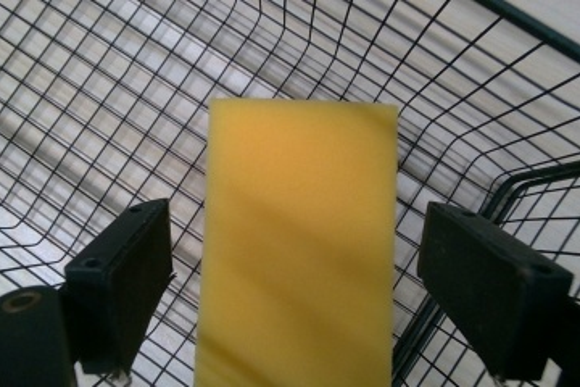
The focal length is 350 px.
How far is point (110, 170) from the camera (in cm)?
16.2
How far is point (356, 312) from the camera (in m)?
0.12
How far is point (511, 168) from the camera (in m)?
0.16
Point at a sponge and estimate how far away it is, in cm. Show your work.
Position in the image: (295, 326)
Endpoints: (205, 242), (391, 246)
Apparent span = sqrt((391 - 205)^2 + (246 - 242)^2) = 186 px
Actual span ≈ 6.5 cm
Distance from the camera = focal length * actual span / apparent span = 350 * 6.5 / 186 = 12.2 cm
